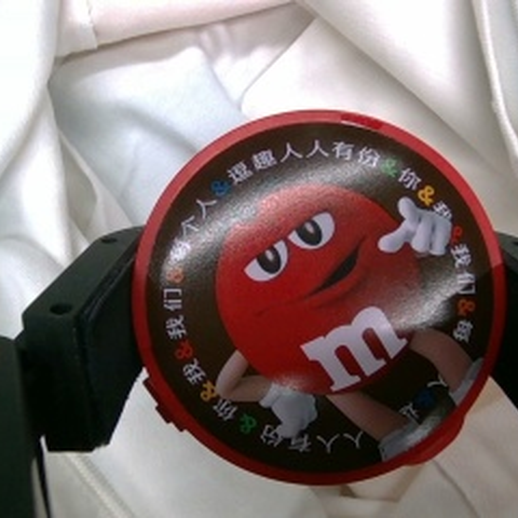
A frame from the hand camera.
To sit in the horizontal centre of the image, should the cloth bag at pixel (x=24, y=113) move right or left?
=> Right
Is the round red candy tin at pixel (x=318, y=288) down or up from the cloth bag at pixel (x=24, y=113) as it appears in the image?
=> Down
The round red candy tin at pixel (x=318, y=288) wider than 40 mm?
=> Yes
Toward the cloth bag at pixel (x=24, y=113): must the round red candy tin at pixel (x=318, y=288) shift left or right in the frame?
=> Left
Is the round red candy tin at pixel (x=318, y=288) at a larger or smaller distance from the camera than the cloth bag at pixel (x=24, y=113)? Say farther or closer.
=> Closer
